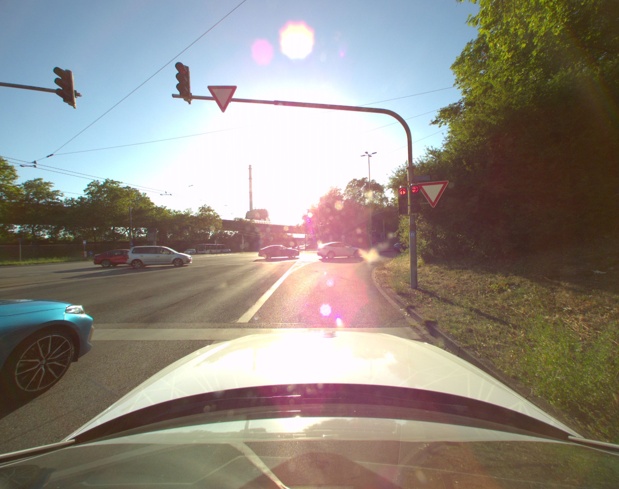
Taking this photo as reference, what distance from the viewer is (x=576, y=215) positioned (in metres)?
6.01

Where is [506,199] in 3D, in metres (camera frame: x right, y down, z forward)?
(6.00, -1.34, 7.20)

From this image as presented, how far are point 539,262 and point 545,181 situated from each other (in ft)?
8.56

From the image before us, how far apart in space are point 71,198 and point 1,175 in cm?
3551

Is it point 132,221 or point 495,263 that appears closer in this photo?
point 495,263

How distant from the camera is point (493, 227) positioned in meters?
7.67

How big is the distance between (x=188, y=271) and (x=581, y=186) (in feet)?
56.0

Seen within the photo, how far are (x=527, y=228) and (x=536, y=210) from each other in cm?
119

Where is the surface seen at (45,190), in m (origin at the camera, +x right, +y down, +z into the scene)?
(-57.72, -11.09, 49.76)

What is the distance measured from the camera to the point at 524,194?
21.5ft

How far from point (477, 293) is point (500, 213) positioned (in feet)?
11.8

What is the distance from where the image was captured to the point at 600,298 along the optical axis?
3.79 m

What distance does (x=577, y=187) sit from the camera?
5.81 meters

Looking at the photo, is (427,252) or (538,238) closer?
(538,238)

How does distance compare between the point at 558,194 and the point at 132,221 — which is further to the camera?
the point at 132,221

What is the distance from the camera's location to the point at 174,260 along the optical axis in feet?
59.3

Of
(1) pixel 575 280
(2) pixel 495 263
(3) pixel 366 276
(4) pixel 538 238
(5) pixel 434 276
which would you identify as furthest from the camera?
(3) pixel 366 276

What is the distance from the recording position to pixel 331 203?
77.7m

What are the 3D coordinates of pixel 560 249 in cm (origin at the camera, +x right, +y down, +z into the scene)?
(628, 17, 590)

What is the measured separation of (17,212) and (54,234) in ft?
22.1

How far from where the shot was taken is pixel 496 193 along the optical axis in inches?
269

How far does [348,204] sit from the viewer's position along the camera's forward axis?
72.2 m

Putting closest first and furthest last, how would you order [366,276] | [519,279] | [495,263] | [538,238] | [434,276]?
[519,279] < [538,238] < [495,263] < [434,276] < [366,276]
